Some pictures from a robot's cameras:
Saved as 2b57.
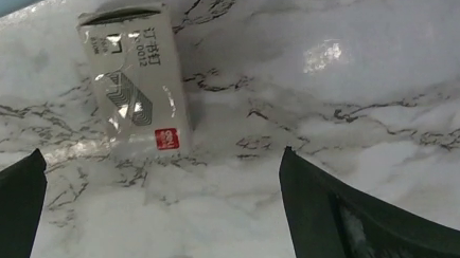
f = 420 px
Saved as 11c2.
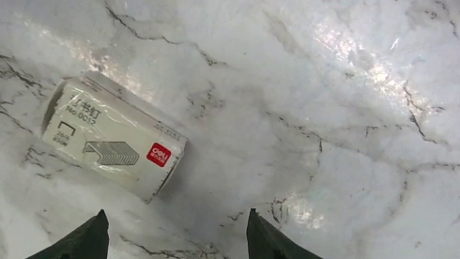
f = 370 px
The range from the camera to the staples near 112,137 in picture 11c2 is 153 millimeters.
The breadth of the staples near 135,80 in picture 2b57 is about 31 millimeters.
